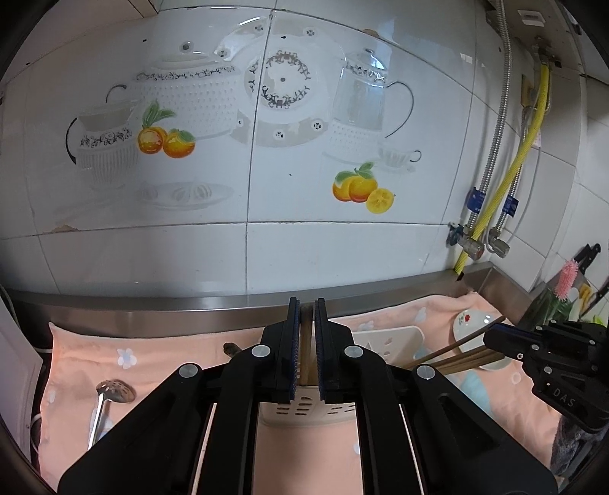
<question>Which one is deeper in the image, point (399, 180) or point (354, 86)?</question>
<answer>Point (399, 180), by depth.</answer>
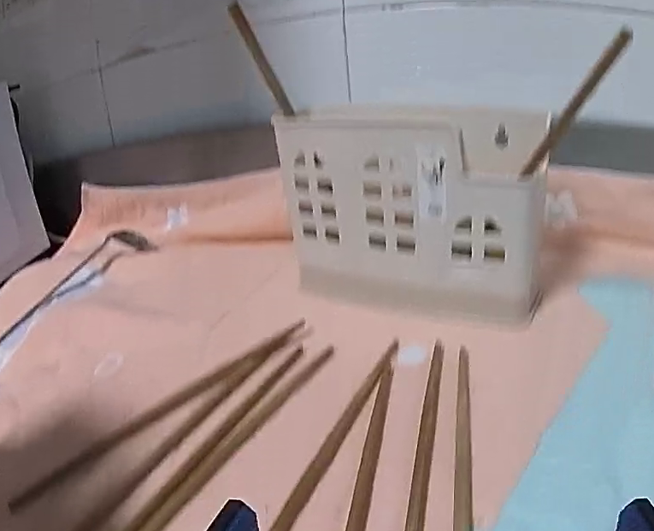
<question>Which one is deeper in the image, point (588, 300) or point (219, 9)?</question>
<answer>Point (219, 9), by depth.</answer>
